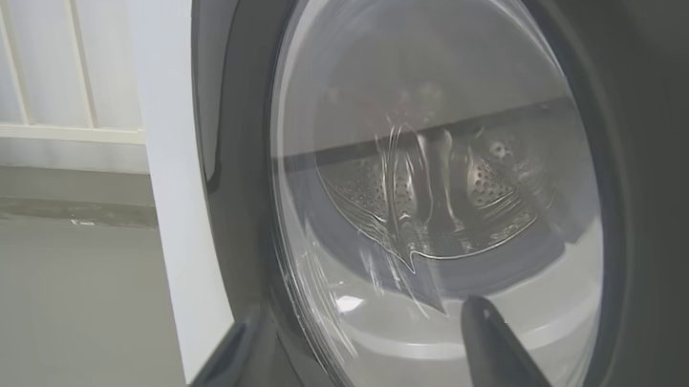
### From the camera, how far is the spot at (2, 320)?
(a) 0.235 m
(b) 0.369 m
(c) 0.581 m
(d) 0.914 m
d

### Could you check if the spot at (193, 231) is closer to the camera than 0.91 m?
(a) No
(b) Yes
b

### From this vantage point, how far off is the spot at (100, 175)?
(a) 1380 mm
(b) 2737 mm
a

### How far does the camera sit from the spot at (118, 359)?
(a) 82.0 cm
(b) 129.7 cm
a

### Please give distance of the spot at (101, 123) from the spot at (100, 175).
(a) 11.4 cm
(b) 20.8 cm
b

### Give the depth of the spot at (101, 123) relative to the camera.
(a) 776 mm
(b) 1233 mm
b

